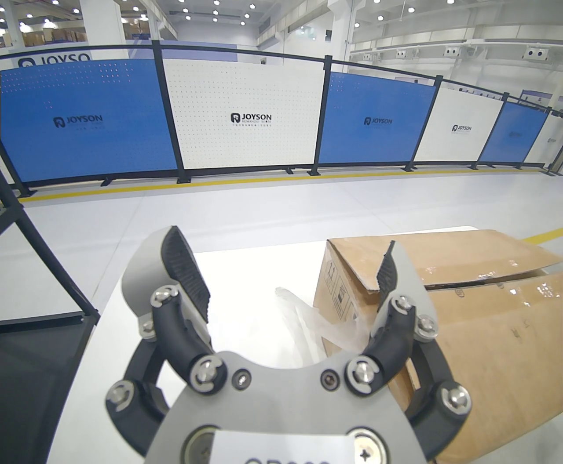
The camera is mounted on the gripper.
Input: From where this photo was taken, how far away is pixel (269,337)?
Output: 345 millimetres
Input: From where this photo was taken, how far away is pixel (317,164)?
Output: 2614 millimetres
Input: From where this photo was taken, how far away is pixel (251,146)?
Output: 2250 millimetres
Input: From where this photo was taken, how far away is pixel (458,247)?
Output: 283 millimetres
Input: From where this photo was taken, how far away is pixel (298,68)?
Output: 1946 millimetres
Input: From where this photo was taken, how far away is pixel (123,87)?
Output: 1628 millimetres
